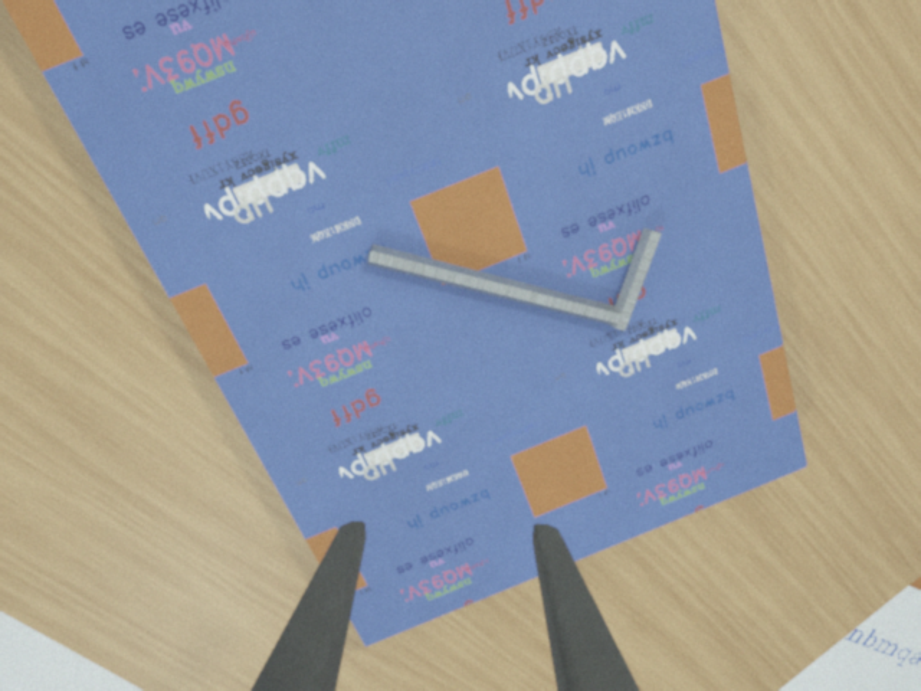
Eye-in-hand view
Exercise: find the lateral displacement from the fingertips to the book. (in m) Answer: right 0.005
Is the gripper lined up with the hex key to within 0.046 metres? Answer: Yes.
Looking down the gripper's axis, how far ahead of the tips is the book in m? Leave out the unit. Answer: 0.093
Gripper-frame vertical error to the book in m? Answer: up 0.051
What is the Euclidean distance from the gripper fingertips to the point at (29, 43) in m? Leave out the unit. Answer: 0.152
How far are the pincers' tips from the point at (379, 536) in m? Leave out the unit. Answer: 0.112
